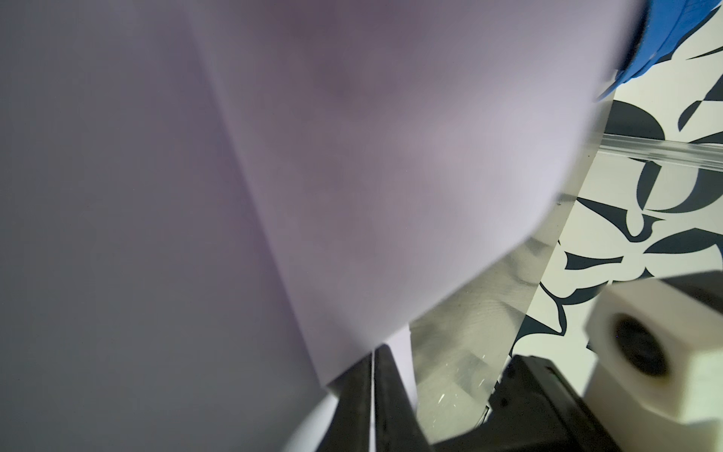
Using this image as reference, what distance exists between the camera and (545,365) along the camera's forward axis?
0.145 m

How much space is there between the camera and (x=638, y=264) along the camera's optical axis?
1.896 feet

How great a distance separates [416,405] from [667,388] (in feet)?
0.434

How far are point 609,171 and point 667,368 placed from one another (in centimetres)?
78.3

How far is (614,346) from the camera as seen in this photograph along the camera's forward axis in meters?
0.097

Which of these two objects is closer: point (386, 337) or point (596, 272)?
point (386, 337)

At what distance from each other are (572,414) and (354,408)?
124mm

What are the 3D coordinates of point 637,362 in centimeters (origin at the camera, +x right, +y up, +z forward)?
(9.6, -4.9, 9.0)

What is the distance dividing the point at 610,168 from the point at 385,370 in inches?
33.59

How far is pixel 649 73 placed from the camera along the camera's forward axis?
0.461 meters

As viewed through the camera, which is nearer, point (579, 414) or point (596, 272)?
point (579, 414)

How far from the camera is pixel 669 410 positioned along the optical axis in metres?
0.079

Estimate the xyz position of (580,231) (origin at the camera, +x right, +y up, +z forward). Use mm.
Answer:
(541, -37, 651)

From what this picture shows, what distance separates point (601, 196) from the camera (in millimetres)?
644

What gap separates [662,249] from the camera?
1.849 feet

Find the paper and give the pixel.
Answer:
(352, 156)

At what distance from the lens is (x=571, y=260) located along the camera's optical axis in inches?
25.42

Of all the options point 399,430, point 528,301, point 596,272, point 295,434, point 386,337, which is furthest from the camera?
point 596,272
